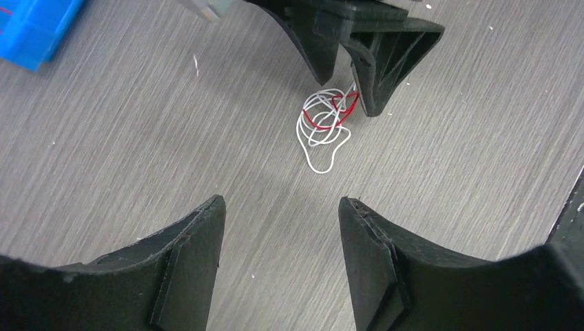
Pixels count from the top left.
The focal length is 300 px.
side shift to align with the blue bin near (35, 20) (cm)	left 24
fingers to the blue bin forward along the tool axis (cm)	20
